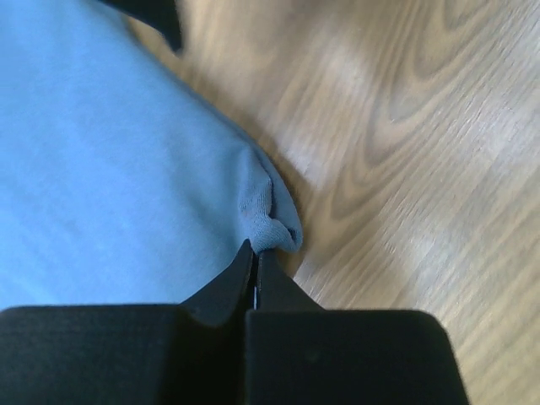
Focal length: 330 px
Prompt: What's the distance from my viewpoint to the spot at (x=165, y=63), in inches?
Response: 6.7 inches.

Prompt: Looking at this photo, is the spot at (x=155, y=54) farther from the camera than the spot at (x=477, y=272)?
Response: Yes.

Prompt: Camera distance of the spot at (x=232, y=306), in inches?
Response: 3.0 inches.

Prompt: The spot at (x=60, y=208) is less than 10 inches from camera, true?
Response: Yes.

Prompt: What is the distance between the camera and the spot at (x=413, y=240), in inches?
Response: 6.0 inches.

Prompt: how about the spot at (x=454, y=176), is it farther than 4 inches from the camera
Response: Yes.

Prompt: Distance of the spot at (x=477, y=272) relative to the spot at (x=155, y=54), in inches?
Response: 7.5 inches.

